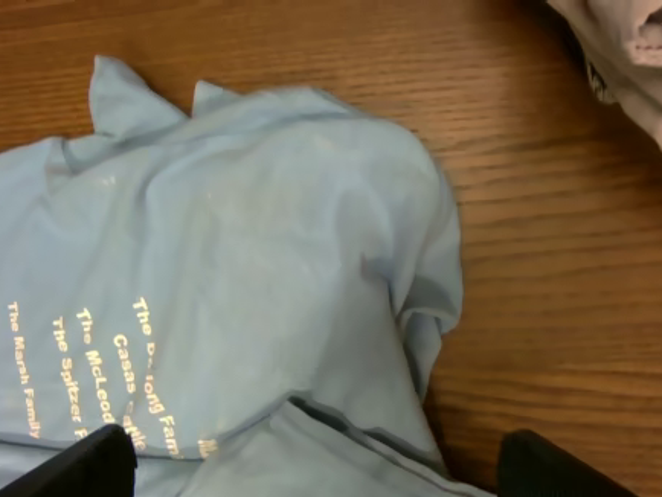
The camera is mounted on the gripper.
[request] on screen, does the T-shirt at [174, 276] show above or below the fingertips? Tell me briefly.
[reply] The T-shirt at [174, 276] appears above the fingertips in the image.
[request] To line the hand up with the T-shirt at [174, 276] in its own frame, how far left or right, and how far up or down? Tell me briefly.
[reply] Shift 8.3 centimetres to the left and 5.1 centimetres down.
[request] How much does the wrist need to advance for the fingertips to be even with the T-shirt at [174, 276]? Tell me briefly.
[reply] 18.9 centimetres.
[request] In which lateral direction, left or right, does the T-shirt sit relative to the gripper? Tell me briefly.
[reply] Left, judging by the image.
